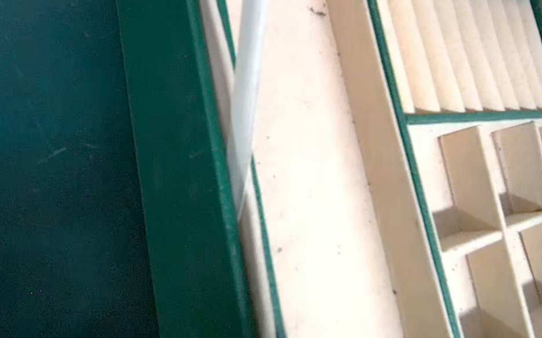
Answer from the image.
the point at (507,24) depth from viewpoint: 205 millimeters
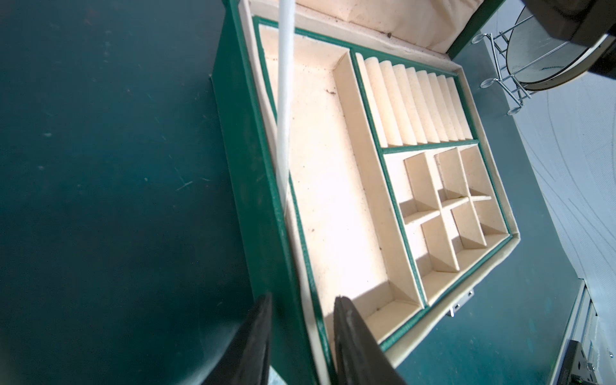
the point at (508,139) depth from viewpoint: 437 millimeters
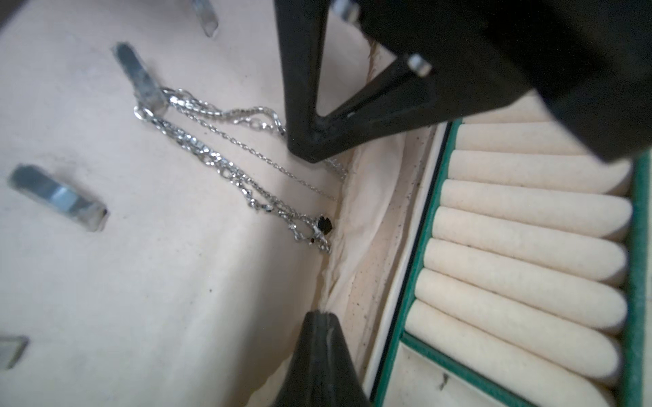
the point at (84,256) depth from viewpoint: 82 millimeters
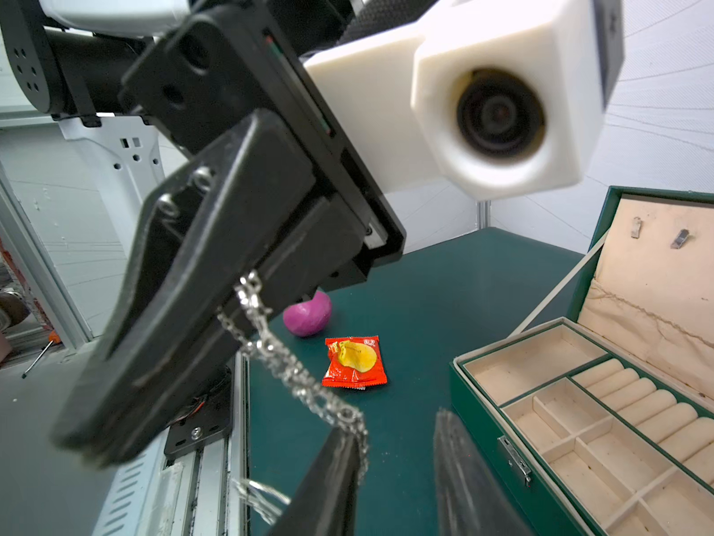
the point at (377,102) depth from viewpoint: 91 millimeters
